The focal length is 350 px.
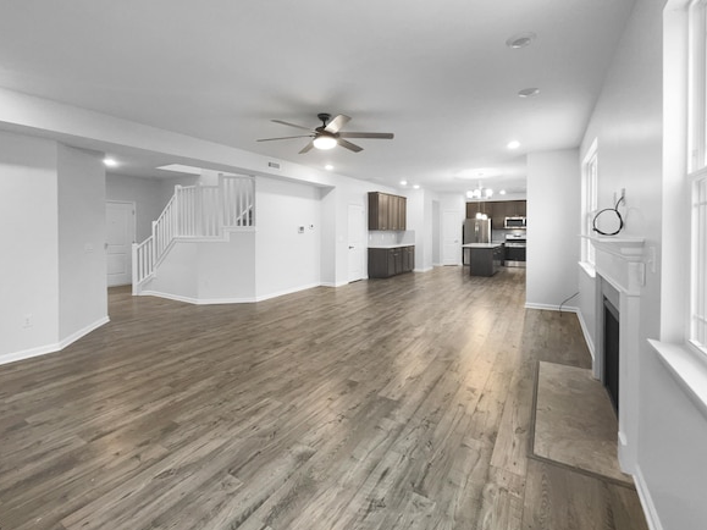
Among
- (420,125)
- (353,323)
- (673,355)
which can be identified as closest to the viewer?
(673,355)

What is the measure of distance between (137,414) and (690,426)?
3.13 metres

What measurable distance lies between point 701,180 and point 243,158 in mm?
5561

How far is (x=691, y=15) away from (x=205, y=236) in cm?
646

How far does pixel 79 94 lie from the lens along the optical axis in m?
3.38

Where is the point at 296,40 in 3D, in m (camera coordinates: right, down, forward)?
(-0.41, -1.60, 2.44)

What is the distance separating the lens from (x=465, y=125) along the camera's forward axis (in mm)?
4295

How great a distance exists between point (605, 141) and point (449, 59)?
5.24 feet

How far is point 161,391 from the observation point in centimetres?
298

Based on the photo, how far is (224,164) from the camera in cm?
545

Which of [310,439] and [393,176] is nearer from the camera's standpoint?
[310,439]

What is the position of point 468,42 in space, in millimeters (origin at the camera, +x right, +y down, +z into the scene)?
(822, -1595, 2439)

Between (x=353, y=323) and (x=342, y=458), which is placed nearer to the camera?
(x=342, y=458)

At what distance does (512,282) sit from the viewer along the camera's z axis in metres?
8.76

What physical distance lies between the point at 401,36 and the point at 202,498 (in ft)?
9.86

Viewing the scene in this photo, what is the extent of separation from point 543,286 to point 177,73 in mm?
5839

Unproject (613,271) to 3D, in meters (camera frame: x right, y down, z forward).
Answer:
(1.73, 0.04, 2.31)

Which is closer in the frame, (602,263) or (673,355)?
(673,355)

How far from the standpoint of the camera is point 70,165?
13.8ft

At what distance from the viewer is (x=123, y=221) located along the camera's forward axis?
8232 millimetres

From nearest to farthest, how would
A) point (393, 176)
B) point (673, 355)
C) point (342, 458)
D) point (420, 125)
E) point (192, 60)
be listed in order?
1. point (673, 355)
2. point (342, 458)
3. point (192, 60)
4. point (420, 125)
5. point (393, 176)

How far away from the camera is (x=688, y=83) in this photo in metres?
1.43

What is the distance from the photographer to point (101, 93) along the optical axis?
3360 mm
